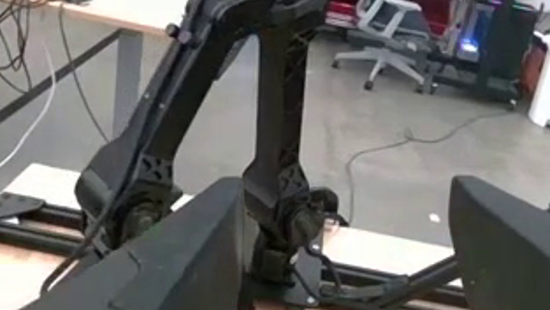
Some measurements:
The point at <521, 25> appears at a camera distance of 377cm.
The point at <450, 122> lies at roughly 356cm from the camera.
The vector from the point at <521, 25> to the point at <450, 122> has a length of 92cm.
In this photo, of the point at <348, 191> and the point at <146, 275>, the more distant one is the point at <348, 191>.
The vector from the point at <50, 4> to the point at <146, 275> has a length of 197cm.
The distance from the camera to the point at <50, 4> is 183cm.
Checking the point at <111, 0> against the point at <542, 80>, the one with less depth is the point at <111, 0>.
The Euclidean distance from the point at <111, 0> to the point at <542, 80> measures 285cm.
